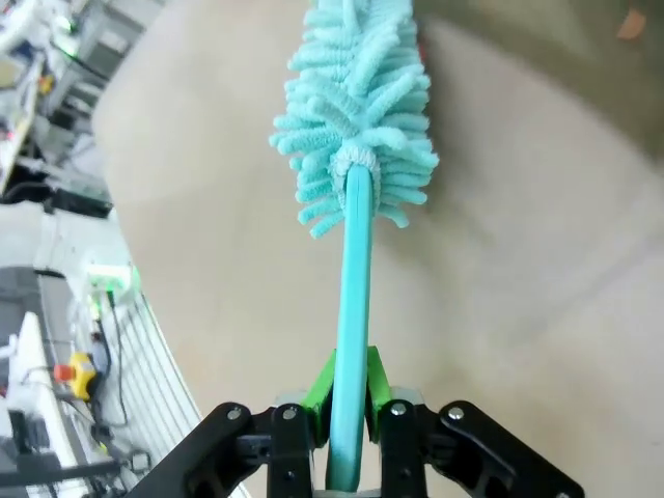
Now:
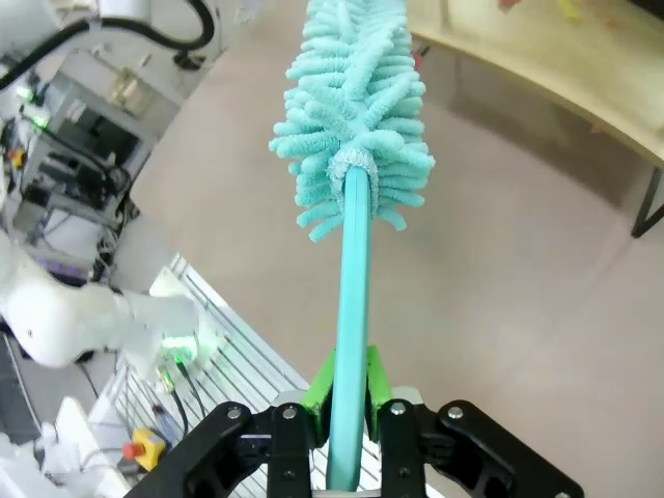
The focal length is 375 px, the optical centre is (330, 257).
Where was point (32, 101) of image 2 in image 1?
[69, 31]
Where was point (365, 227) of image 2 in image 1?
moved
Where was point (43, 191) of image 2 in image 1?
[68, 116]
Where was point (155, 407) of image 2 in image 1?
[93, 333]
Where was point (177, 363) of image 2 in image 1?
[107, 291]
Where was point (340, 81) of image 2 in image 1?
moved
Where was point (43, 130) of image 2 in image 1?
[72, 58]
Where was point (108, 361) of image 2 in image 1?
hidden
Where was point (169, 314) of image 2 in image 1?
[103, 240]
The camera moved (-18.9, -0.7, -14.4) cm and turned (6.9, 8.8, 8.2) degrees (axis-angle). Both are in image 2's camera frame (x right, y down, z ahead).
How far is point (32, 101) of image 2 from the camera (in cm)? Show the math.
Same point in image 1: (69, 31)
Lens distortion: too large to triangulate
Depth: about 145.9 cm
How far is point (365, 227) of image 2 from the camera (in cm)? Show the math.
Same point in image 1: it moved, so can't triangulate
Depth: about 13.2 cm
